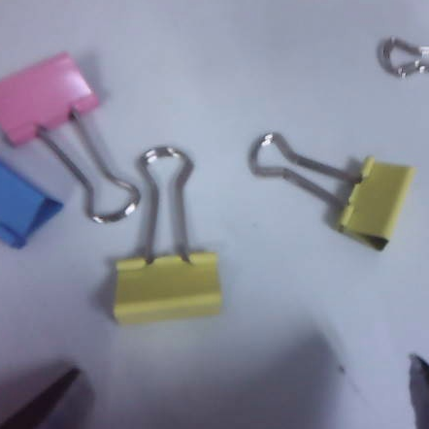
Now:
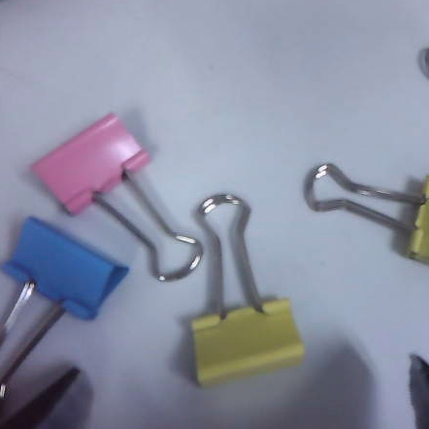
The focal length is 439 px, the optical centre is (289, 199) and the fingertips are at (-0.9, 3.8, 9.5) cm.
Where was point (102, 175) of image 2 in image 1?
[48, 111]
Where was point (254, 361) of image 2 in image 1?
[172, 304]
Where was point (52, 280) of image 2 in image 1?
out of view
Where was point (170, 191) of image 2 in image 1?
[115, 137]
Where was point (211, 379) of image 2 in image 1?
[126, 315]
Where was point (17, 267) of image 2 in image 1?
out of view
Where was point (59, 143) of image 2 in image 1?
[8, 74]
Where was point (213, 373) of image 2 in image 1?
[128, 310]
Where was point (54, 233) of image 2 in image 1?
out of view
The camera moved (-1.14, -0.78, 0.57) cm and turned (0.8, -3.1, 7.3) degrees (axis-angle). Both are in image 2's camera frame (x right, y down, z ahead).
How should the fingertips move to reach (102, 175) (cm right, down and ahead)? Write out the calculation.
In image 1: (48, 111)
Lens distortion: small
Corrected for the turn = (48, 111) rotated by (-0.8, 3.1, -7.3) degrees = (70, 149)
Shift in x = 70 - 102 = -32 px
Pixels from centre = 70 - 289 = -219 px
Depth = (focal length * move right - pixels from centre * move ahead) / shift = (439 * (-1.14) - (-219) * 0.57) / (-32) = (-500.46 - (-124.83)) / (-32) = -375.63 / (-32) = 11.7 cm
Right of the camera = (x - centre x) * depth / focal length = (102 - 289) * 11.7 / 439 = -5.0 cm
Down from the camera = (y - centre y) * depth / focal length = (175 - 199) * 11.7 / 439 = -0.6 cm
Offset = (right, down, depth) - fingertips = (-5.0, -0.6, 11.7) - (-0.9, 3.8, 9.5) = (-4.1, -4.4, 2.2) cm
Between the fingers? no
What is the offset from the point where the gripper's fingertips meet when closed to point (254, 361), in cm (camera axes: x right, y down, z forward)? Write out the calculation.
In image 1: (172, 304)
Lens distortion: small
Corrected for the turn = (172, 304) rotated by (-0.8, 3.1, -7.3) degrees = (211, 322)
Shift in x = 211 - 254 = -43 px
Pixels from centre = 211 - 289 = -78 px
Depth = (focal length * move right - pixels from centre * move ahead) / shift = (439 * (-1.14) - (-78) * 0.57) / (-43) = (-500.46 - (-44.46)) / (-43) = -456 / (-43) = 10.6 cm
Right of the camera = (x - centre x) * depth / focal length = (254 - 289) * 10.6 / 439 = -0.8 cm
Down from the camera = (y - centre y) * depth / focal length = (361 - 199) * 10.6 / 439 = 3.9 cm
Offset = (right, down, depth) - fingertips = (-0.8, 3.9, 10.6) - (-0.9, 3.8, 9.5) = (0.1, 0.1, 1.1) cm
Between the fingers? maybe
